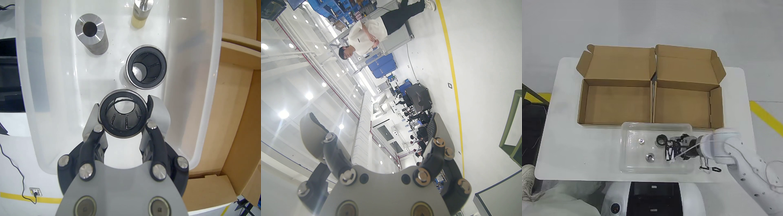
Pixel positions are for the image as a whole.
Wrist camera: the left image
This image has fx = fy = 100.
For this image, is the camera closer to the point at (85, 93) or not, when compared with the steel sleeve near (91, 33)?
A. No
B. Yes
A.
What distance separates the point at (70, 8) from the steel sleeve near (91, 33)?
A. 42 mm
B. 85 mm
B.
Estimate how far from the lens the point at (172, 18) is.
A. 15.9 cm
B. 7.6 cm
A.
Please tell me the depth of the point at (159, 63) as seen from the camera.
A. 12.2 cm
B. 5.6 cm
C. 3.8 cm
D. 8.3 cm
A.
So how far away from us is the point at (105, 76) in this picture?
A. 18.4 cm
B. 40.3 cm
A.
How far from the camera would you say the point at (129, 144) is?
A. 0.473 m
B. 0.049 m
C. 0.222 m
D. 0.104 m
C.
